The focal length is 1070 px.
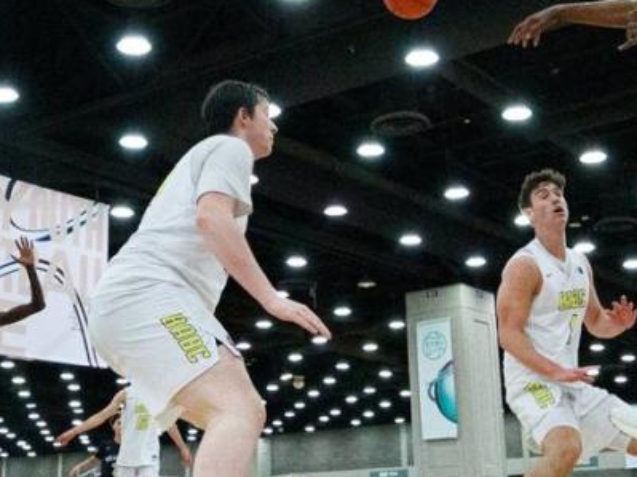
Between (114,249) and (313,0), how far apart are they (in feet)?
32.2

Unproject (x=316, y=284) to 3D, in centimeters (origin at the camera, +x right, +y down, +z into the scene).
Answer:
(-6, 99, 2313)

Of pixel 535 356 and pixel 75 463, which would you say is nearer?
pixel 535 356

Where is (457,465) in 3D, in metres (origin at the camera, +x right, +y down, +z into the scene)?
(2.51, 4.16, 20.18)

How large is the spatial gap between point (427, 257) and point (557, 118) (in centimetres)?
615

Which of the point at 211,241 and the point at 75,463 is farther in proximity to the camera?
the point at 75,463

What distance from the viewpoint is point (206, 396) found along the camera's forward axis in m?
3.11

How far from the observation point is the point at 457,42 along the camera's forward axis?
36.4ft

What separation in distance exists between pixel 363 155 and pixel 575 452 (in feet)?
36.0

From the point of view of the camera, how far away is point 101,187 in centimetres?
1514

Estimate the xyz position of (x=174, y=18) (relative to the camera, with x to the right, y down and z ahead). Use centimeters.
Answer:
(-154, -236, 1142)

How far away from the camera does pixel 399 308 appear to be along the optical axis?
2581 centimetres

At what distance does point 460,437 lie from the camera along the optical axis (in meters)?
20.3

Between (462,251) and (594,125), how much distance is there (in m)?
5.20

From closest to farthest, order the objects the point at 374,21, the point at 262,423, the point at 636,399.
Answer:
1. the point at 262,423
2. the point at 374,21
3. the point at 636,399

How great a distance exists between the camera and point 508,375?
15.9ft

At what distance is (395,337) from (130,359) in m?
26.9

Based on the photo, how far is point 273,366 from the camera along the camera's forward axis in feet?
108

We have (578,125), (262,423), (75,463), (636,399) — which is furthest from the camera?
(75,463)

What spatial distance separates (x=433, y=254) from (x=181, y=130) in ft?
25.2

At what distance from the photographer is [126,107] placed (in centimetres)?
1282

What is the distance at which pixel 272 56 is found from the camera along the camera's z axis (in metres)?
11.8

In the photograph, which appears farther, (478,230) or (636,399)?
(636,399)
